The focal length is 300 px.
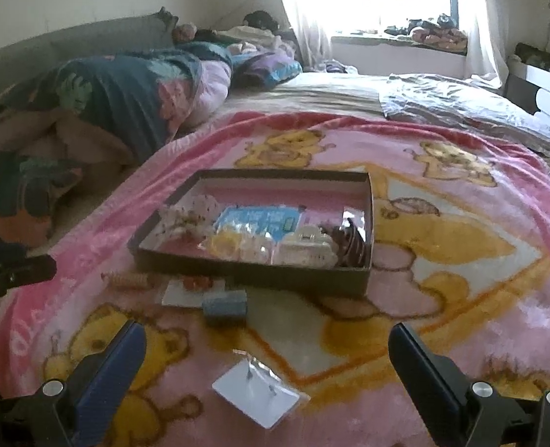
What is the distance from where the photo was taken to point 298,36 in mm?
2360

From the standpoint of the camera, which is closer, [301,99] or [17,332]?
[17,332]

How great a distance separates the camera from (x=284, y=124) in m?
0.78

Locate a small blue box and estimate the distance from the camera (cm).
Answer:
(225, 304), 27.7 cm

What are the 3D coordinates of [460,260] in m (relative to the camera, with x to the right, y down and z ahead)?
(0.238, 0.043, 0.331)

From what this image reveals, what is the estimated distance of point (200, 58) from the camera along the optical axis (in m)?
1.08

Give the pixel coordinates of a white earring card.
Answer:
(256, 393)

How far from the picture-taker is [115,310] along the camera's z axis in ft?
1.02

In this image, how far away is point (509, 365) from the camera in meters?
0.20

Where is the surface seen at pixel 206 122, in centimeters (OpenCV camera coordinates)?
(-22.3, -33.4, 93.6)

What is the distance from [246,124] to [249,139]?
0.07m

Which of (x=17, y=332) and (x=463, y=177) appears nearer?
(x=17, y=332)

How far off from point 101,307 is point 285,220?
0.28m

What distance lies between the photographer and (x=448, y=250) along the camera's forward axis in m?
0.35

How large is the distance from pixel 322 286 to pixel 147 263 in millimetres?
222

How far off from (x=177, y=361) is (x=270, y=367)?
89 millimetres

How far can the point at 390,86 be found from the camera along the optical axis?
126.7cm

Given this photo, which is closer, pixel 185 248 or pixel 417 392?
pixel 417 392

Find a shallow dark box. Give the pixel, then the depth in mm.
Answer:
(251, 274), 321 mm

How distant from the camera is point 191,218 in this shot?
423mm
